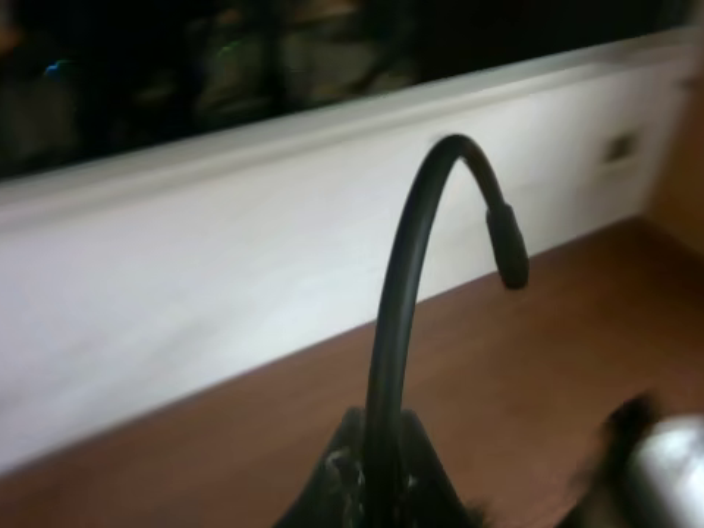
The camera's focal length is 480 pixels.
Q: Work out which of pixel x=78, y=373 and pixel x=668, y=187 is closer to the camera.
A) pixel x=78, y=373
B) pixel x=668, y=187
A: A
Q: How much distance separates the camera from pixel x=489, y=404?
A) 502 millimeters
B) 1045 millimeters
C) 1509 millimeters
D) 724 millimeters
A: D
Q: Report the depth value at pixel x=279, y=452.
A) 165 millimeters
B) 693 millimeters
C) 338 millimeters
A: B
Q: Pixel x=668, y=187 and pixel x=78, y=373: distance?
A) 627 millimeters
B) 1151 millimeters
A: B
Q: quick q: pixel x=198, y=385 under 1500 millimeters from the cam?
A) Yes
B) No
A: A
Q: I'd like the distance from the camera to pixel x=194, y=437.
A) 1140 millimeters
B) 719 millimeters
C) 453 millimeters
A: B
Q: I want to know how far pixel x=134, y=363 is from the camera.
A) 330 millimeters
B) 687 millimeters
C) 1427 millimeters
D) 2967 millimeters
A: B
